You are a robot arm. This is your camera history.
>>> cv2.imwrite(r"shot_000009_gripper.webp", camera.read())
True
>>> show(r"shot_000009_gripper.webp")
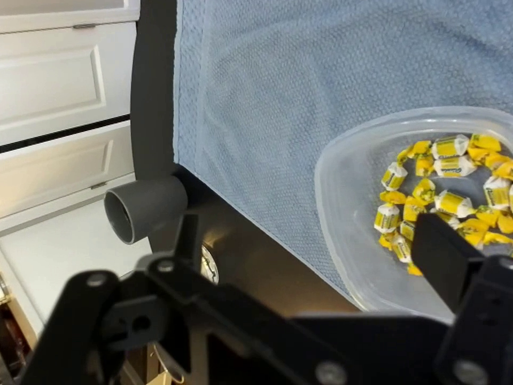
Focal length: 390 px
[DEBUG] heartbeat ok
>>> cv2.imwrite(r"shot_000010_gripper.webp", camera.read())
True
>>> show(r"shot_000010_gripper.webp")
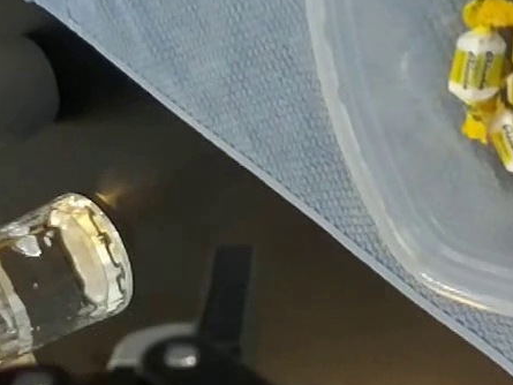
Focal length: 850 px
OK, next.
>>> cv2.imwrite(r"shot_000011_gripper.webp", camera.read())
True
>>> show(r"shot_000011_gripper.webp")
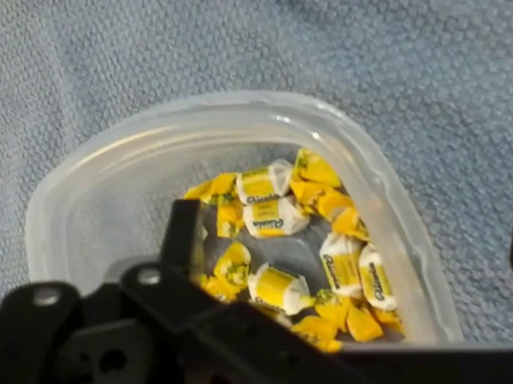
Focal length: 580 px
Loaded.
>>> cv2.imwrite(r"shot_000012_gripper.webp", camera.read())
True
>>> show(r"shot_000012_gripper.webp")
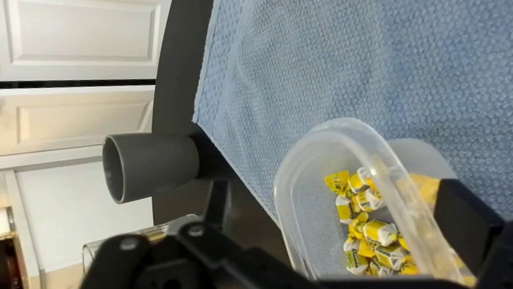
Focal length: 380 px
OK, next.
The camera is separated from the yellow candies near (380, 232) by 0.259 m.
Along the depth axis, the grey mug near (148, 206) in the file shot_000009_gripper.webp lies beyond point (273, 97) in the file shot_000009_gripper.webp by 0.151 m.
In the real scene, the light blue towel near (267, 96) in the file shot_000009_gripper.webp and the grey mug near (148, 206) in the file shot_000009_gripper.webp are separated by 0.255 m, point to point.
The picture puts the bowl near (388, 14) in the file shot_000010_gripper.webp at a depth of 0.320 m.
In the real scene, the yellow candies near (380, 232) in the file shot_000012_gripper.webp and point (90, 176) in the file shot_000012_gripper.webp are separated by 2.010 m, point to point.
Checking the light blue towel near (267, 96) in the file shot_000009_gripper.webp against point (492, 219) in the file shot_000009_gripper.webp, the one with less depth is point (492, 219) in the file shot_000009_gripper.webp.
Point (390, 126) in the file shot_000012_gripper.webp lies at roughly 0.265 m from the camera.
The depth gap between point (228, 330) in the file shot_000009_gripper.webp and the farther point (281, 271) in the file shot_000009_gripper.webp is 0.429 m.
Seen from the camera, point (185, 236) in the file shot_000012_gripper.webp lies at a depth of 0.112 m.
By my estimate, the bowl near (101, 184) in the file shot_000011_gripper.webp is 0.263 m from the camera.
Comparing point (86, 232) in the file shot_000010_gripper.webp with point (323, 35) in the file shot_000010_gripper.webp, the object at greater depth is point (86, 232) in the file shot_000010_gripper.webp.
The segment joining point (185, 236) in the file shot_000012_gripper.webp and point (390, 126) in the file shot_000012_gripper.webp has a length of 0.196 m.
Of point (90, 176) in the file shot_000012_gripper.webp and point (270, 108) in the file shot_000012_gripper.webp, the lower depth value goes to point (270, 108) in the file shot_000012_gripper.webp.
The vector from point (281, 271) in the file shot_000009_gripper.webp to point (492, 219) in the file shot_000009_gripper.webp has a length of 0.270 m.
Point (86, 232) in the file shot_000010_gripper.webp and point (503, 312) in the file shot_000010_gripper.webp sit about 0.346 m from each other.
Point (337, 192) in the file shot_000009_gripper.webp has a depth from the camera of 0.359 m.
